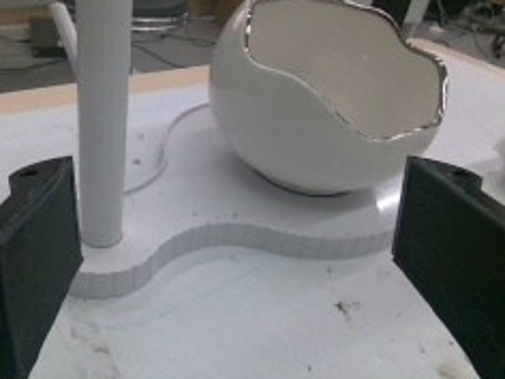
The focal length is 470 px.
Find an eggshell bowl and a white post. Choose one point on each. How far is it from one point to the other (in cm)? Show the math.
Eggshell bowl: at (352, 93), depth ≈ 32.0 cm
White post: at (97, 165), depth ≈ 19.7 cm
Offset across the image ≈ 15.9 cm
Depth offset = 32.0 − 19.7 = 12.3 cm
Total distance = √(offset across the image² + depth offset²) = √(15.9² + 12.3²) = 20.1 cm
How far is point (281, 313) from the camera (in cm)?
21.8
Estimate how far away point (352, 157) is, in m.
0.23
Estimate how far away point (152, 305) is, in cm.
21.2
